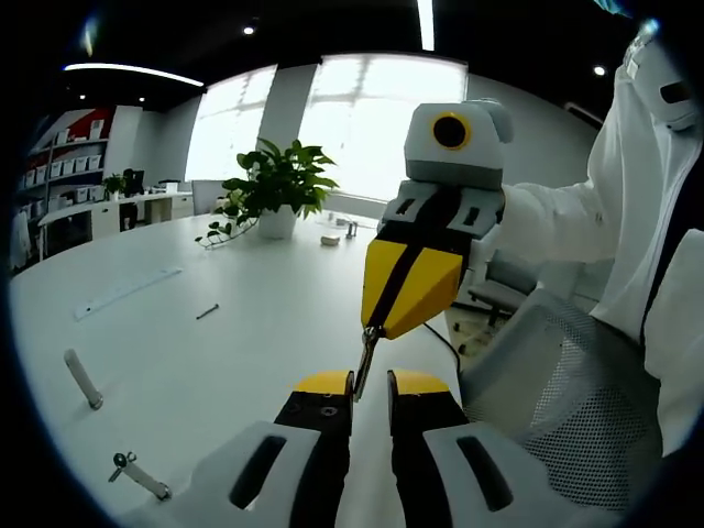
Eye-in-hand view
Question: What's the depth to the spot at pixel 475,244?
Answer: 11.6 cm or so.

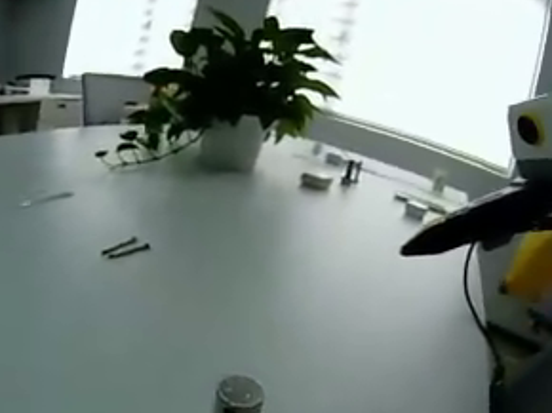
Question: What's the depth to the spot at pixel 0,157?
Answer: 69.4 cm or so.

